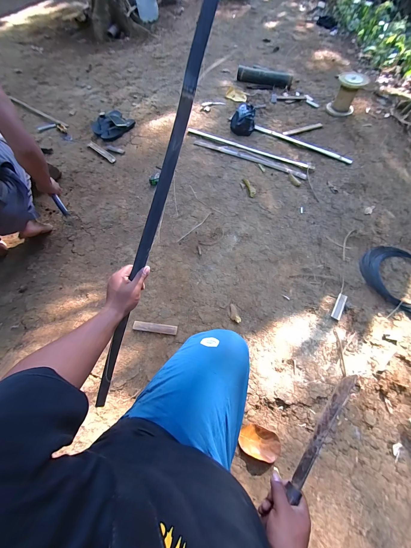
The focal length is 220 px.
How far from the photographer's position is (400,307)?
3.109ft

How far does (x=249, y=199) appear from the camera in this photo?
124.0 cm

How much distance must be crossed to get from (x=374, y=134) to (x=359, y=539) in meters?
2.12

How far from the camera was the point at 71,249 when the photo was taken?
1.05 metres

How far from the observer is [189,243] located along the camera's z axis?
1.10 meters

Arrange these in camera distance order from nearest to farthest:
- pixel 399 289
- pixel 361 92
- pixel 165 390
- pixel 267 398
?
pixel 165 390 → pixel 267 398 → pixel 399 289 → pixel 361 92

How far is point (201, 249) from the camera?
1.09 meters

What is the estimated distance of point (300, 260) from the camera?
3.475 feet

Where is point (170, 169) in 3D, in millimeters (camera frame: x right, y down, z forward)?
(-74, -219, 461)

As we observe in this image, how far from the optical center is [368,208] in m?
1.22

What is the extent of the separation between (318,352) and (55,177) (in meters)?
1.55

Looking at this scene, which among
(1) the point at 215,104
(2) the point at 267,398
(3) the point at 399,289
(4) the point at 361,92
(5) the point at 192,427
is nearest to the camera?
(5) the point at 192,427

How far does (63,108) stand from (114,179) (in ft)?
3.17

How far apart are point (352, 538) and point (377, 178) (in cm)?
162.2

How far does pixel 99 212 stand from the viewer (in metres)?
1.19

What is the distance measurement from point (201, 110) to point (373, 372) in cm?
192.9

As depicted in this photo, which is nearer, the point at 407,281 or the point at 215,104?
the point at 407,281

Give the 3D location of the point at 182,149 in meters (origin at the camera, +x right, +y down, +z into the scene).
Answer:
(-0.149, -0.812, 1.440)

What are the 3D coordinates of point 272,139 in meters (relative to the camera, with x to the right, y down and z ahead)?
(0.469, -0.939, 1.548)

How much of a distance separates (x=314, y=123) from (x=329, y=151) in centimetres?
34.2

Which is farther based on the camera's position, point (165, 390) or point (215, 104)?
point (215, 104)

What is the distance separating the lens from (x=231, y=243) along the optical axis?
3.583 ft

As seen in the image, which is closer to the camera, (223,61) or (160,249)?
(160,249)
